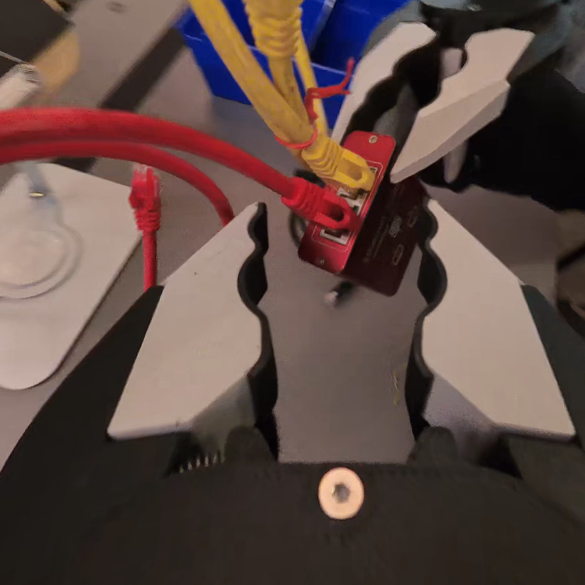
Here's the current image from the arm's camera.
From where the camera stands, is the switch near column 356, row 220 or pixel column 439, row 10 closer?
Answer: switch near column 356, row 220
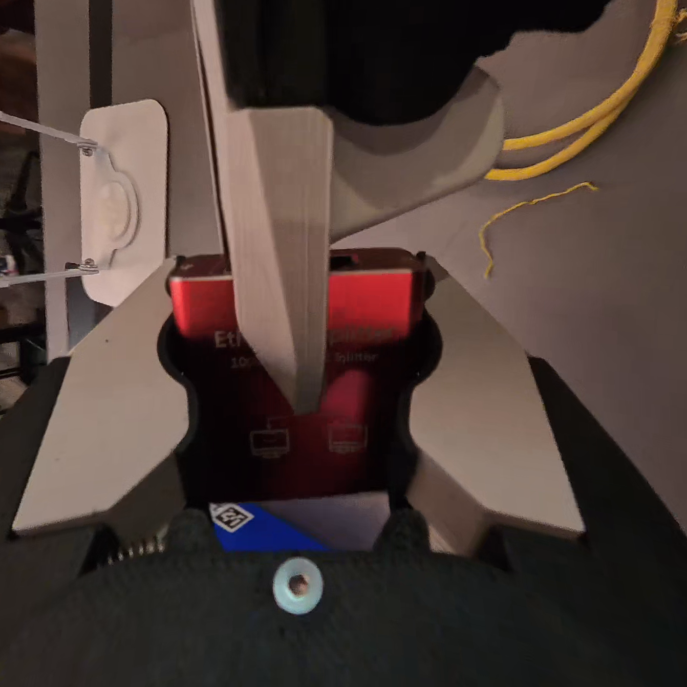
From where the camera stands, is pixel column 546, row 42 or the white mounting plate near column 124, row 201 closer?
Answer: pixel column 546, row 42
